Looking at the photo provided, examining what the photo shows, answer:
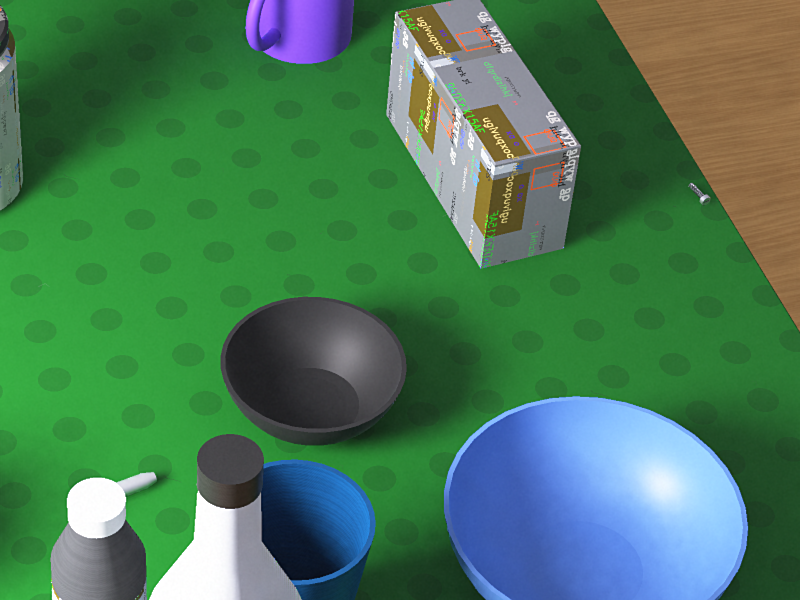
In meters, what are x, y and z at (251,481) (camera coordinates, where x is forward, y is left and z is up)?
(1.014, 0.066, -0.081)

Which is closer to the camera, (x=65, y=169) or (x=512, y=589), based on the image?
(x=512, y=589)

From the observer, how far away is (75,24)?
5.602ft

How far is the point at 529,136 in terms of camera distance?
1.507 metres

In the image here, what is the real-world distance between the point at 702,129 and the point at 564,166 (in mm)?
1464

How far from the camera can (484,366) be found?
148.8 cm

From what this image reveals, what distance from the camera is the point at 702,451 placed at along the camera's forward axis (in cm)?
137.4

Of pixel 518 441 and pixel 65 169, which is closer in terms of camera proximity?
pixel 518 441

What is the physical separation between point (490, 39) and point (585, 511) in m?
0.361

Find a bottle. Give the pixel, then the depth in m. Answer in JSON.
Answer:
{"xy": [98, 547], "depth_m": 1.187}

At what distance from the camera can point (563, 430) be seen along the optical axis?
1402 mm

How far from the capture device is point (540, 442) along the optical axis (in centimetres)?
140.0

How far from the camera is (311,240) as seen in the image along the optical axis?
1.561 metres

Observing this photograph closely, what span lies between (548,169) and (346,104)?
21.6cm

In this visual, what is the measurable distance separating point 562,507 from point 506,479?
40 mm

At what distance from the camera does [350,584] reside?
1.242m

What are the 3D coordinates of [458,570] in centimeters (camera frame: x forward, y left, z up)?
(136.7, -3.5, -16.3)

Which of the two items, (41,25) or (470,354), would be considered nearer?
(470,354)
